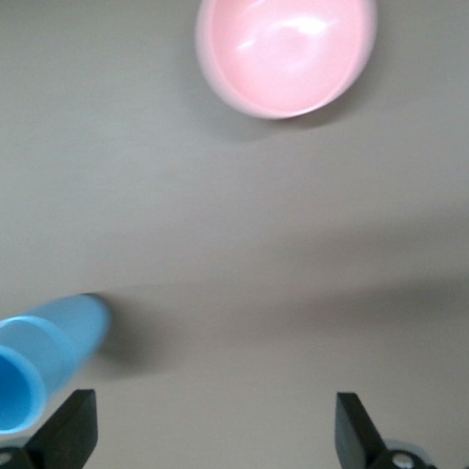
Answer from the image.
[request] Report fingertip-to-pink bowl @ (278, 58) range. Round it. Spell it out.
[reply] thirty-two centimetres
